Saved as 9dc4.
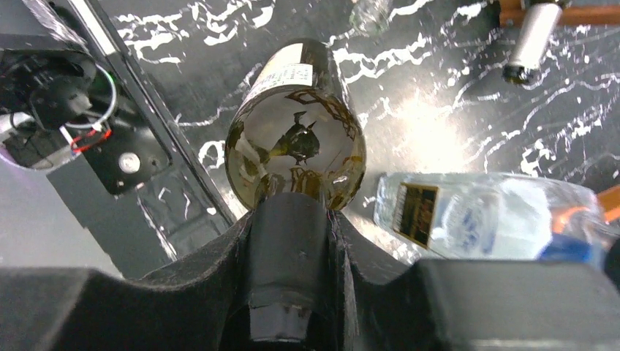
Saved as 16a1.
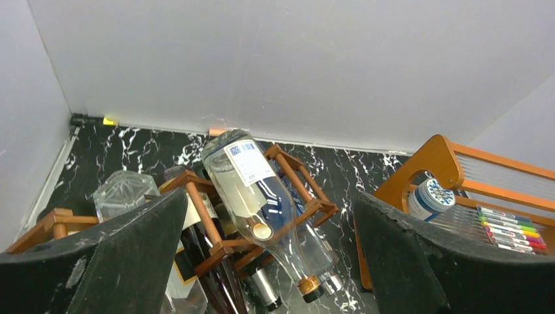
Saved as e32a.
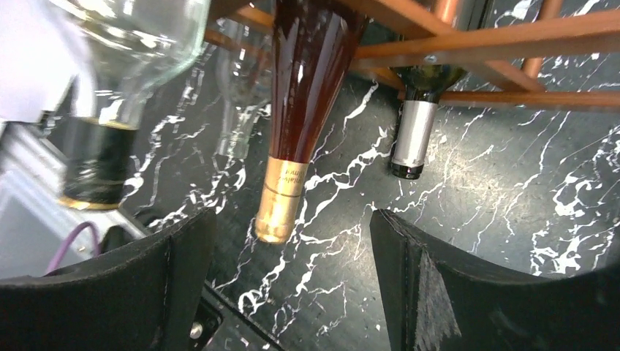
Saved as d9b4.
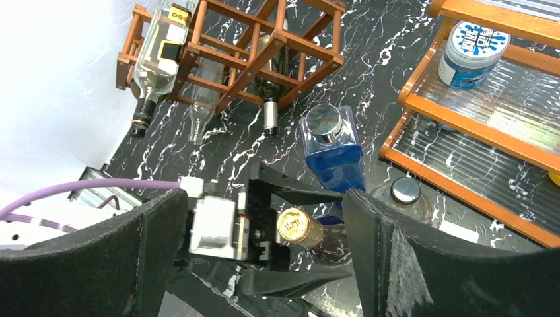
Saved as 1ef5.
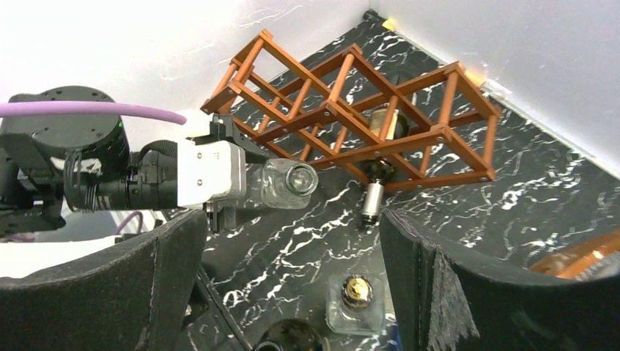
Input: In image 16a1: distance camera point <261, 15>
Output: Point <261, 15> sits about 565mm away.
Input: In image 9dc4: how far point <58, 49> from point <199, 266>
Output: Somewhere around 202mm.
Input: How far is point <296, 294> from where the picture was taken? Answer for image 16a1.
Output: Looks like 560mm.
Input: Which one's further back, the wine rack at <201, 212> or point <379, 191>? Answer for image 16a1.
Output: I think point <379, 191>.
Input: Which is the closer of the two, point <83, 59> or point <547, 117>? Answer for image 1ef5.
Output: That would be point <83, 59>.
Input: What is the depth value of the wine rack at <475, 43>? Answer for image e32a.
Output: Somewhere near 155mm.
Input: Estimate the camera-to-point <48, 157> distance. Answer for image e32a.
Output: Roughly 447mm.
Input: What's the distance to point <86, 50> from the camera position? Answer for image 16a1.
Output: Roughly 577mm from the viewpoint.
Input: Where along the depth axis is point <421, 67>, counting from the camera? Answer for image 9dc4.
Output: 351mm or so.
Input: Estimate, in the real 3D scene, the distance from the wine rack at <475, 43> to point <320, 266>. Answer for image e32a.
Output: About 279mm.
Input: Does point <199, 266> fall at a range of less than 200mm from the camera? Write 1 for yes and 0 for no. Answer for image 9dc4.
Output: 1
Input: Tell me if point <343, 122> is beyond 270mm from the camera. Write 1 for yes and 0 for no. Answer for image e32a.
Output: 1
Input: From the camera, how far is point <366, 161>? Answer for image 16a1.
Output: About 857mm from the camera.
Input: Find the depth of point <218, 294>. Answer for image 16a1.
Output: About 384mm.
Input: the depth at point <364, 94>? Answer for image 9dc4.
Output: Depth: 346mm.
